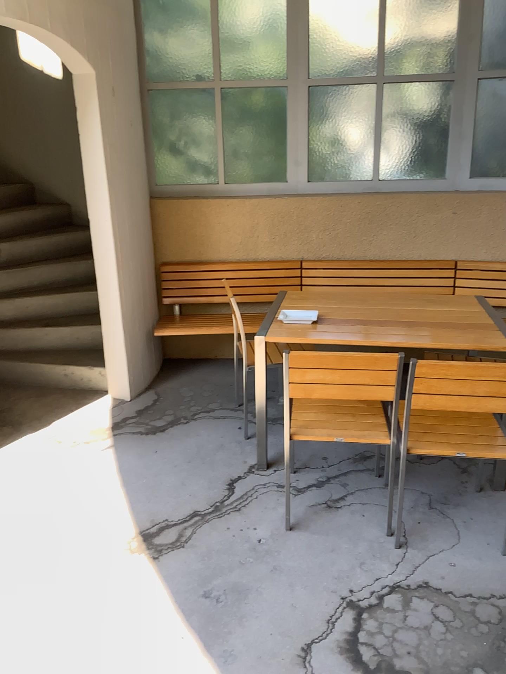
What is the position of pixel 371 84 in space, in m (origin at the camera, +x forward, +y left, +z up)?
(3.94, -0.84, 1.72)

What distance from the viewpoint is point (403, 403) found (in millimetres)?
2133

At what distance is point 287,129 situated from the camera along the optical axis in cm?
407

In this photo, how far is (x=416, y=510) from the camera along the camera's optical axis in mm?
2527

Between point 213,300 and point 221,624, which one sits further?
point 213,300

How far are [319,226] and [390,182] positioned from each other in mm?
610

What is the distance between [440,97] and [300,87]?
969 mm

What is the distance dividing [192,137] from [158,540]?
9.49ft

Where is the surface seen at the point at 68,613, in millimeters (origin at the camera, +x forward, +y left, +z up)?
(2025, 661, -1024)

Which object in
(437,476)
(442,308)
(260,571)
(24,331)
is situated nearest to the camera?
(260,571)

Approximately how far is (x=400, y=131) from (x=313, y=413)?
255 centimetres

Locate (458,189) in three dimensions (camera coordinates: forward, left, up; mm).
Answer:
(3951, -1454, 986)

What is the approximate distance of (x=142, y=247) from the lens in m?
3.81

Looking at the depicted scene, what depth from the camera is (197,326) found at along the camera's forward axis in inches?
154

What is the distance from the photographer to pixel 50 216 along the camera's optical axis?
489 cm

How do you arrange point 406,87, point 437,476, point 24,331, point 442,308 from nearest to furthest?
1. point 437,476
2. point 442,308
3. point 406,87
4. point 24,331

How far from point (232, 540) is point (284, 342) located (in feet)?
2.87

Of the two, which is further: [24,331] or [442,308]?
[24,331]

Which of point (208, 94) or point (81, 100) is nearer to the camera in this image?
point (81, 100)

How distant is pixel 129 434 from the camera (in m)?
3.30

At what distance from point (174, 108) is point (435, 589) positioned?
11.4 ft

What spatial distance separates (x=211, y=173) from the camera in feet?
13.8

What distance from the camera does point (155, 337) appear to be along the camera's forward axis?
3.97 m
